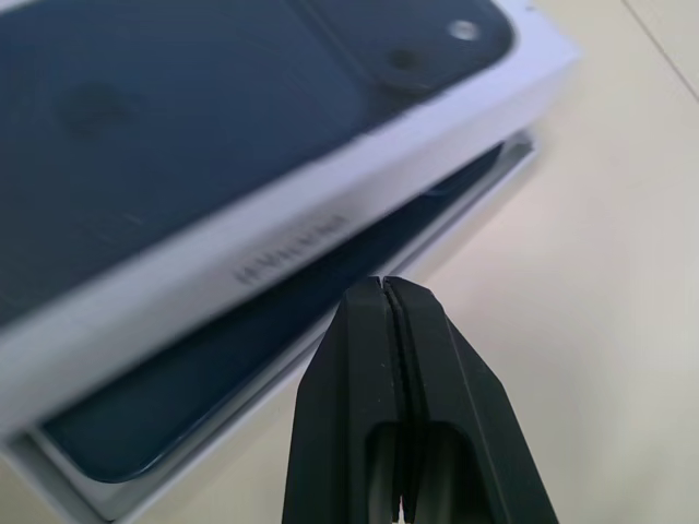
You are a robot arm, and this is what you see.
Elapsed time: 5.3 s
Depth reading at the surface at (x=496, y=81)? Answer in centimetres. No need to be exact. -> 11cm
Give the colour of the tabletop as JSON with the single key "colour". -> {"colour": "cream"}
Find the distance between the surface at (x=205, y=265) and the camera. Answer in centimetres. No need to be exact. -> 9cm
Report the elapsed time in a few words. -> 5.3 s elapsed
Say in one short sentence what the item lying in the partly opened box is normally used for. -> It looks like a smartphone, which is normally used for making calls, sending messages and using apps.
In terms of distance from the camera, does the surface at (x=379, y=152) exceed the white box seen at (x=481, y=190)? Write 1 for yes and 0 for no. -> 0
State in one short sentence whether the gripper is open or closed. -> The gripper is closed.
